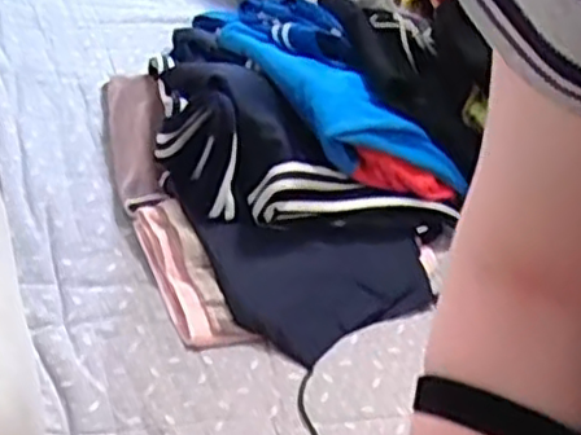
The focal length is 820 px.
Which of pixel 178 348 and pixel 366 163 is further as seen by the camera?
pixel 366 163

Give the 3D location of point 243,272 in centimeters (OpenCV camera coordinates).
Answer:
(-5.4, 6.2, 91.9)

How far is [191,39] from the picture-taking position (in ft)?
4.096

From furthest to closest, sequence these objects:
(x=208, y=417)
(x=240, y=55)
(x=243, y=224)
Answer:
(x=240, y=55), (x=243, y=224), (x=208, y=417)

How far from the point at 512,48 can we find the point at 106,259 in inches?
28.58

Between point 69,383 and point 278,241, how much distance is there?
29.2 centimetres

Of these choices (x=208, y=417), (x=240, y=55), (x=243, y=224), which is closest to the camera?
(x=208, y=417)

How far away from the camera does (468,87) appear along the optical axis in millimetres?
1178

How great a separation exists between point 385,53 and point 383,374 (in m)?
0.455

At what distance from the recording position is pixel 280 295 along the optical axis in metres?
0.929

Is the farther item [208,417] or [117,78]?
[117,78]

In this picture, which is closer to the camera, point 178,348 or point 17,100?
point 178,348

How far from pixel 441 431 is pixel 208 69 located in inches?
30.01

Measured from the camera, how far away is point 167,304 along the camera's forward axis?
36.80 inches

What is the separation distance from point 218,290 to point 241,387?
0.116 metres

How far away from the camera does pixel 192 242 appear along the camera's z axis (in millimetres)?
961

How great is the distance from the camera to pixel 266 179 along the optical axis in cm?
93.1

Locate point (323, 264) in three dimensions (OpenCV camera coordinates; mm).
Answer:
(36, 55, 971)

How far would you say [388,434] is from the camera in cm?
88.1

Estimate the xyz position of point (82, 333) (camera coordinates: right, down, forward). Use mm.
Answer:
(-227, 127, 876)

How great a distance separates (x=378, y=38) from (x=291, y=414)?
0.550 metres

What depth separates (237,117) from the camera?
36.66 inches

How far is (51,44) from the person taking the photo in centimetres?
128.5
